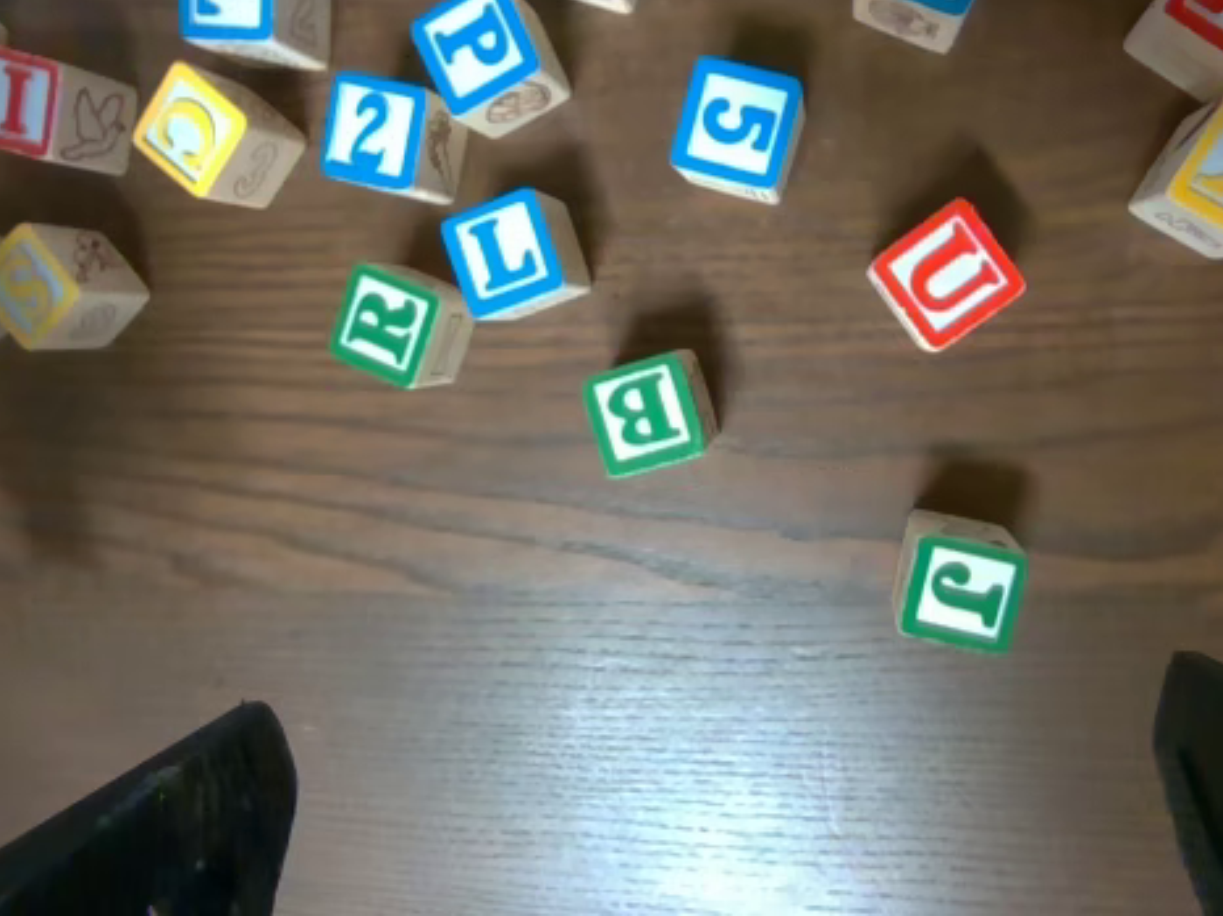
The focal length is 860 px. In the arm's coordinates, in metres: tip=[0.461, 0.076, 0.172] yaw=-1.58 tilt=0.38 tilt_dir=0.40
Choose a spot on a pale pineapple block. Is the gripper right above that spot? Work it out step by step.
Pale pineapple block: at (216, 137)
Where the gripper would land: (785, 502)
Offset right in the image: about -0.167 m
Offset up in the image: about 0.110 m
Image right, in the arm's axes = (cos(yaw), sin(yaw)) = (cos(-1.58), sin(-1.58)) = (-0.009, -1.000)
Image up, in the arm's axes = (-sin(yaw), cos(yaw)) = (1.000, -0.009)
Move = offset right * image right + offset up * image up = -0.167 * (-0.009, -1.000) + 0.110 * (1.000, -0.009) = (0.112, 0.166) m
Goal = tip + move = (0.461, 0.076) + (0.112, 0.166) = (0.573, 0.242) m
Distance to move = sqrt(0.112^2 + 0.166^2) = 0.200 m
Lined up (within 0.02 m)? 0.200 >= 0.02, so no
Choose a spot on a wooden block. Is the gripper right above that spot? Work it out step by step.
Wooden block: at (646, 400)
Where the gripper would land: (785, 502)
Offset right in the image: about -0.037 m
Offset up in the image: about 0.034 m
Image right, in the arm's axes = (cos(yaw), sin(yaw)) = (cos(-1.58), sin(-1.58)) = (-0.009, -1.000)
Image up, in the arm's axes = (-sin(yaw), cos(yaw)) = (1.000, -0.009)
Move = offset right * image right + offset up * image up = -0.037 * (-0.009, -1.000) + 0.034 * (1.000, -0.009) = (0.034, 0.037) m
Goal = tip + move = (0.461, 0.076) + (0.034, 0.037) = (0.495, 0.113) m
Distance to move = sqrt(0.034^2 + 0.037^2) = 0.050 m
Lined up (within 0.02 m)? 0.050 >= 0.02, so no
